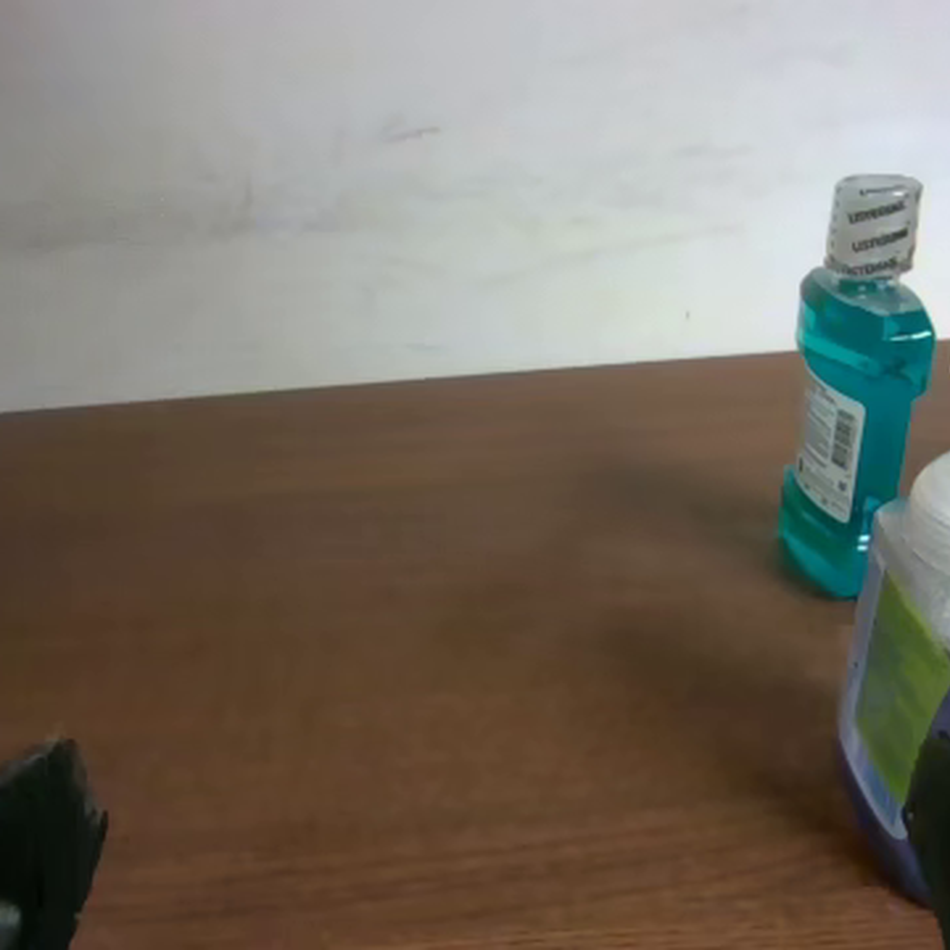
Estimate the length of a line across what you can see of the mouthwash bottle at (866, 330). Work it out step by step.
Real size: about 17.7 cm
Edges: (842, 595), (881, 175)
Size in pixels = sqrt((881 - 842)^2 + (595 - 175)^2) = 422 px
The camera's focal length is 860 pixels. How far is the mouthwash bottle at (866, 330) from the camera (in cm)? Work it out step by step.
Depth = focal length * real size / size in pixels = 860 * 17.7 / 422 = 36.1 cm
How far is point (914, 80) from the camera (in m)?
0.549
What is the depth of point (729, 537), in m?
0.435
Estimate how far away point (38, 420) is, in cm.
61.7
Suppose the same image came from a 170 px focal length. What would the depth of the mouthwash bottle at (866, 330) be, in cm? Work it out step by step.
Depth = focal length * real size / size in pixels = 170 * 17.7 / 422 = 7.1 cm
